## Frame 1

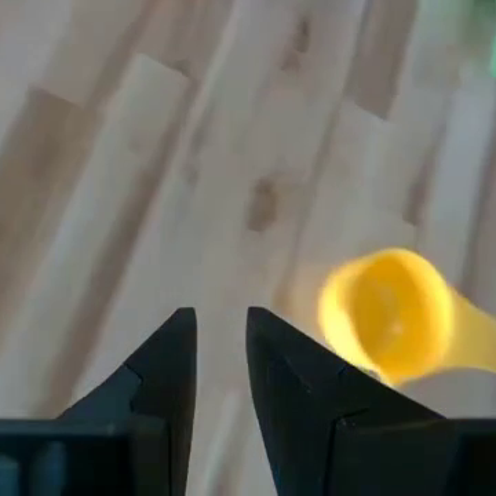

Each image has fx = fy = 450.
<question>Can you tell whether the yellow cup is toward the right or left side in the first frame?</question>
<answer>right</answer>
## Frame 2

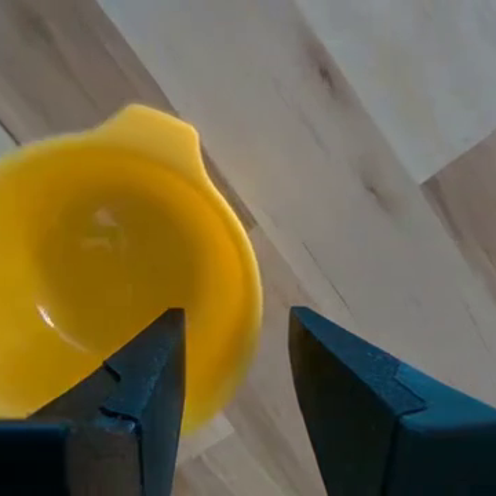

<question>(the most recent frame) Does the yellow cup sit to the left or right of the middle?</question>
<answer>left</answer>
